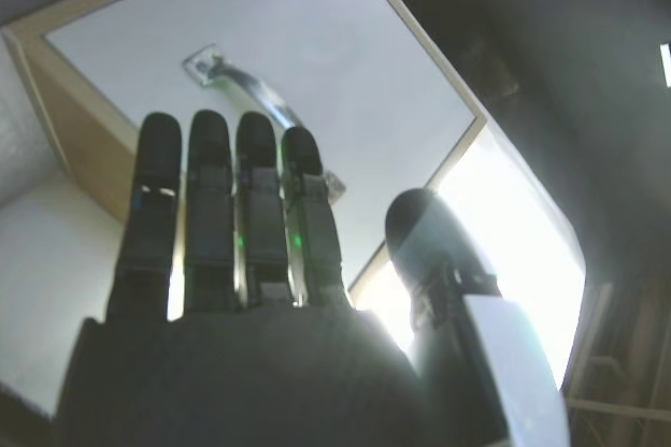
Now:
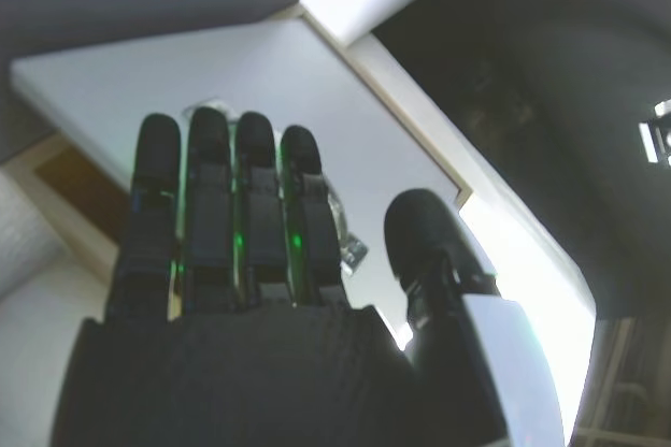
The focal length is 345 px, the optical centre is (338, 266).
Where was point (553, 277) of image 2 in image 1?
[548, 232]
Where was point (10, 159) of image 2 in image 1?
[18, 18]
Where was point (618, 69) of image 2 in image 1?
[621, 24]
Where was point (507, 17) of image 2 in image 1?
out of view
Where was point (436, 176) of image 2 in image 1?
[454, 99]
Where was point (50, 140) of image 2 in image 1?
[59, 8]
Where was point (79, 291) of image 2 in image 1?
[76, 212]
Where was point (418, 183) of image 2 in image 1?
[437, 102]
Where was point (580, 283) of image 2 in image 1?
[573, 240]
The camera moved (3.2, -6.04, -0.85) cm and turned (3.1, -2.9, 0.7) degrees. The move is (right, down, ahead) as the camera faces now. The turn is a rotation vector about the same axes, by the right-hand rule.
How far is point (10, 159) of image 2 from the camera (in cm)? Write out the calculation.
In image 1: (18, 18)
Lens distortion: too large to triangulate
Depth by eye ~ 20.7 cm
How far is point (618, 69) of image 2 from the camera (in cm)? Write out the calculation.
In image 1: (621, 24)
Lens distortion: too large to triangulate
Depth by eye ~ 59.8 cm
